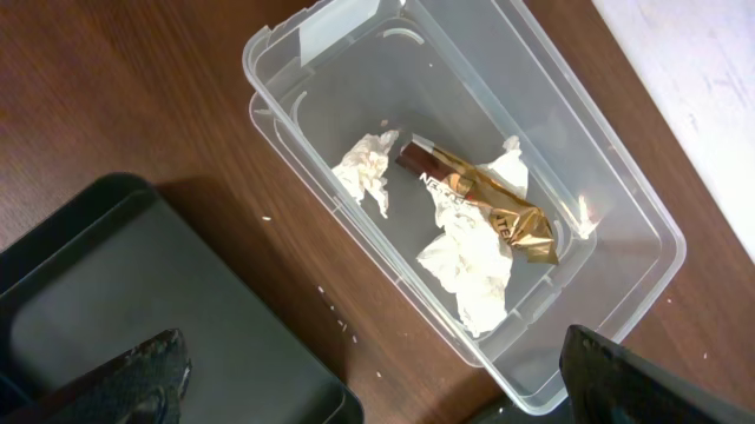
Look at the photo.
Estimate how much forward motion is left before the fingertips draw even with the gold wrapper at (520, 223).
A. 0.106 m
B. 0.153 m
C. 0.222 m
C
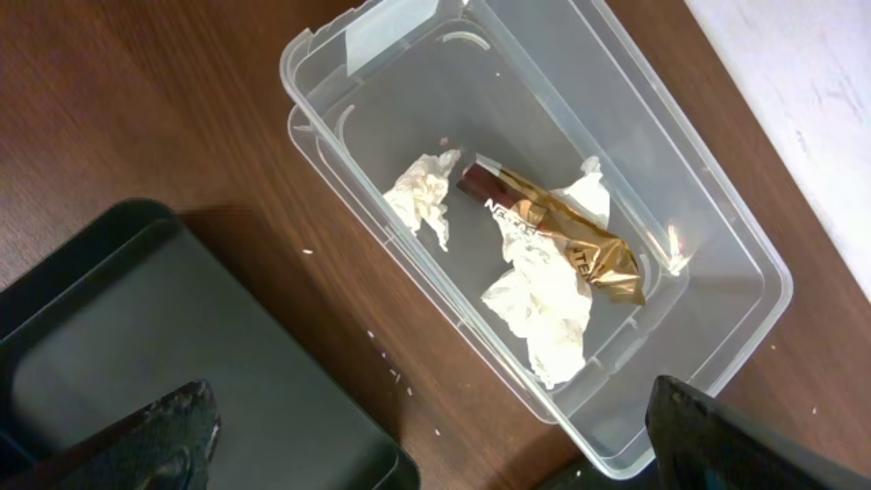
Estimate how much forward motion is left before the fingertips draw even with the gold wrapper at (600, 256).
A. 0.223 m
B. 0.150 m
A
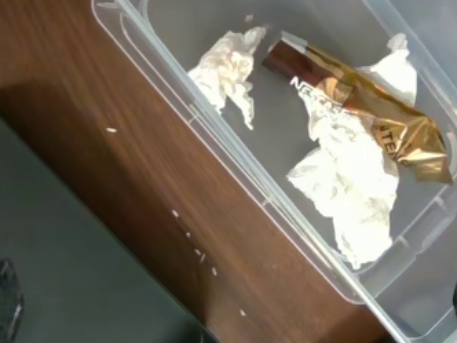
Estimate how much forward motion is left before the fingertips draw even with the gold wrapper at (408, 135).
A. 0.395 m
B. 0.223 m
B
